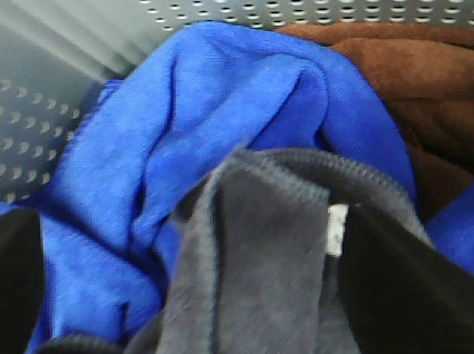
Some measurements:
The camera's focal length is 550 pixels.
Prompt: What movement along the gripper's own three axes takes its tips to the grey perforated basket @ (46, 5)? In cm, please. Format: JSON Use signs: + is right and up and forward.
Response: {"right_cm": -5.3, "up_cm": 3.3, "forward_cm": 10.9}

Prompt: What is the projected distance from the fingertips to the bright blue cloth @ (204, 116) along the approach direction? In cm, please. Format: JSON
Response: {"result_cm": 10.7}

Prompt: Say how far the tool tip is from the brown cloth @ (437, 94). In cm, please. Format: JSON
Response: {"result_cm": 15.3}

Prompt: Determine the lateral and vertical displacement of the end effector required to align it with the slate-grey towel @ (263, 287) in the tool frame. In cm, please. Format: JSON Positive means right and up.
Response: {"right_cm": 2.0, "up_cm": -2.7}

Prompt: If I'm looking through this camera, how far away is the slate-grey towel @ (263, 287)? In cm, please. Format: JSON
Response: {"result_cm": 14.8}

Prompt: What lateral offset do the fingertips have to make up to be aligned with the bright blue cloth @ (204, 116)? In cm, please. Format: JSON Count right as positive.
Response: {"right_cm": 0.8}

